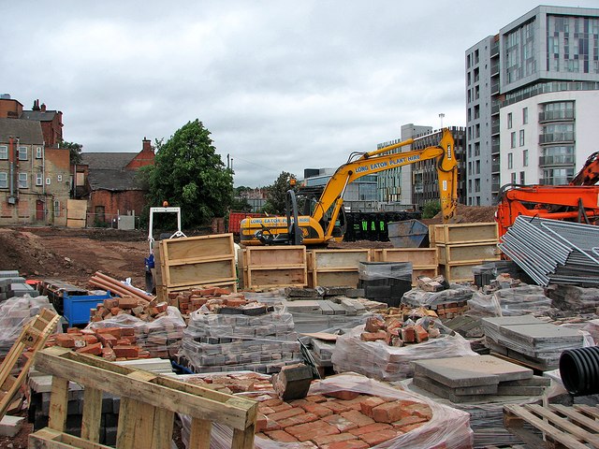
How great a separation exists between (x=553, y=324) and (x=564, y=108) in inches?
2099

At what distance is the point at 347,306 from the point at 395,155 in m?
9.10

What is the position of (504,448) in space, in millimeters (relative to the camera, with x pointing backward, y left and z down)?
(-5176, -1833, 2000)

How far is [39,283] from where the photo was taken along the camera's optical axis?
1359 centimetres

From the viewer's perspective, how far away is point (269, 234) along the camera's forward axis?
17.5m

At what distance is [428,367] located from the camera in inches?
223

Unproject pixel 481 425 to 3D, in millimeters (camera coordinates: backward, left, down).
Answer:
(-5262, -1652, 1821)

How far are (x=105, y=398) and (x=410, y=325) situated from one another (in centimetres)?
354

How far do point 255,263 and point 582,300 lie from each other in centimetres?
633

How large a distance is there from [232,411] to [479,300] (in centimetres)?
668

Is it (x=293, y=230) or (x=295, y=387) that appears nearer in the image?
(x=295, y=387)

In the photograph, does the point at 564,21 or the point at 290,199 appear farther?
the point at 564,21

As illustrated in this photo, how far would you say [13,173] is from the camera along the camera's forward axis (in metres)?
50.5

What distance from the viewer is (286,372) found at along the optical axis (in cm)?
531

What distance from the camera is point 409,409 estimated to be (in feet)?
16.4

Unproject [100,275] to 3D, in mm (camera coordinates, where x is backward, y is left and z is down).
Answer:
(-13445, 4611, 1183)

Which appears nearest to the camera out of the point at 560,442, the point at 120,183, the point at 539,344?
the point at 560,442

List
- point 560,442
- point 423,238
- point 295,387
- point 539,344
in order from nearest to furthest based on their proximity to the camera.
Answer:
point 560,442 → point 295,387 → point 539,344 → point 423,238

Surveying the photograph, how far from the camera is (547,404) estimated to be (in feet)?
16.6

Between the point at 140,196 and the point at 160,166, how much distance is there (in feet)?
31.4

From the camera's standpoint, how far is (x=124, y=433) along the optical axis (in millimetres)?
3604

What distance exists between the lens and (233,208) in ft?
178

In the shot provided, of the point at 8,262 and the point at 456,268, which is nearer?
the point at 456,268
